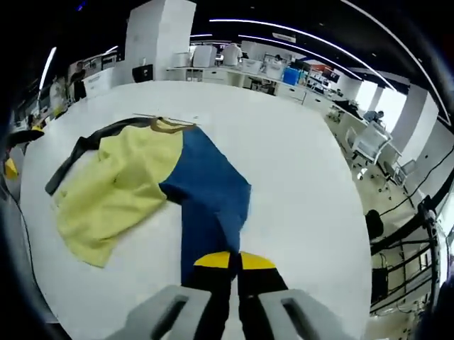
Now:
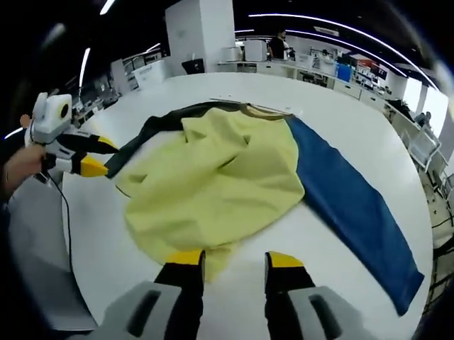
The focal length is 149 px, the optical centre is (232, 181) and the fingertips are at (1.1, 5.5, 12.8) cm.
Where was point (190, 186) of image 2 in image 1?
[93, 198]
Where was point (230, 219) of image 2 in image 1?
[112, 221]
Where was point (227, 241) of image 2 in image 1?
[107, 237]
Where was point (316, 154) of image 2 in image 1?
[200, 161]
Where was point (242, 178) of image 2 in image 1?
[126, 188]
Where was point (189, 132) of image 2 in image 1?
[101, 152]
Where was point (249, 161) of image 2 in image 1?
[129, 175]
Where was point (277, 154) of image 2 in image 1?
[145, 168]
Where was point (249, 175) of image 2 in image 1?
[130, 186]
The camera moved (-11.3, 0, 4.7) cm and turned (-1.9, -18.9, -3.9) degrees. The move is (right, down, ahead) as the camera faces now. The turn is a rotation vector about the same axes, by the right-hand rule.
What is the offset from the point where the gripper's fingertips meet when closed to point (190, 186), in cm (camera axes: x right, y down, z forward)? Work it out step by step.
Same point in image 1: (93, 198)
Lens distortion: too large to triangulate
Depth ≈ 18.0 cm
Right of the camera ≈ -5.3 cm
Down from the camera ≈ 0.6 cm
Offset = (right, down, depth) - fingertips = (-5.3, 0.6, 18.0) - (1.1, 5.5, 12.8) = (-6.4, -4.9, 5.2) cm
Between the fingers? no
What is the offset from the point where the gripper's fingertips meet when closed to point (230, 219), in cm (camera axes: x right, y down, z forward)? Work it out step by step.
Same point in image 1: (112, 221)
Lens distortion: too large to triangulate
Depth ≈ 15.7 cm
Right of the camera = (x - centre x) × depth / focal length = (230 - 232) × 15.7 / 149 = -0.2 cm
Down from the camera = (y - centre y) × depth / focal length = (219 - 181) × 15.7 / 149 = 4.0 cm
Offset = (right, down, depth) - fingertips = (-0.2, 4.0, 15.7) - (1.1, 5.5, 12.8) = (-1.3, -1.5, 2.9) cm
Between the fingers? no
